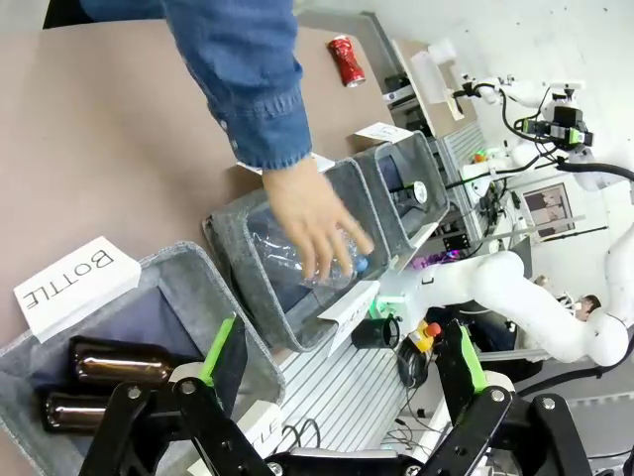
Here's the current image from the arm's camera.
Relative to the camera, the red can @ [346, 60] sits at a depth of 31.6 inches.
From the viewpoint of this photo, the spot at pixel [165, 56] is 19.0 inches away.
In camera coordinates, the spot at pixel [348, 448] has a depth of 32.1 inches.
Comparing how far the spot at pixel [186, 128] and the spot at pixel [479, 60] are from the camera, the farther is the spot at pixel [479, 60].
